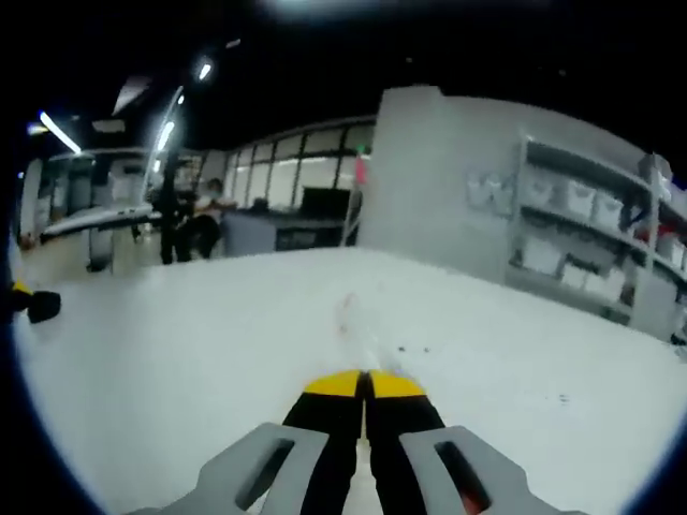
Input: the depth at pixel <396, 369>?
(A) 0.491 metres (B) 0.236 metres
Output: (B)
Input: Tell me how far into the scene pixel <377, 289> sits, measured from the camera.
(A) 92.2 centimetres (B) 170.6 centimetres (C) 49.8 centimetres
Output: (C)
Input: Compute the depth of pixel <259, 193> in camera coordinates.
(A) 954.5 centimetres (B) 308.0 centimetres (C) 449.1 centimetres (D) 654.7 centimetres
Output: (C)
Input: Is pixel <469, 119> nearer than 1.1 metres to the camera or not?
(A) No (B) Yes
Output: (A)
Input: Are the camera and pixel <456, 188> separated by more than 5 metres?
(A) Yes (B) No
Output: (B)
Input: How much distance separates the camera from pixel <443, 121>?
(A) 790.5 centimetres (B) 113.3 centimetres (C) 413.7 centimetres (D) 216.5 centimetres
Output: (D)
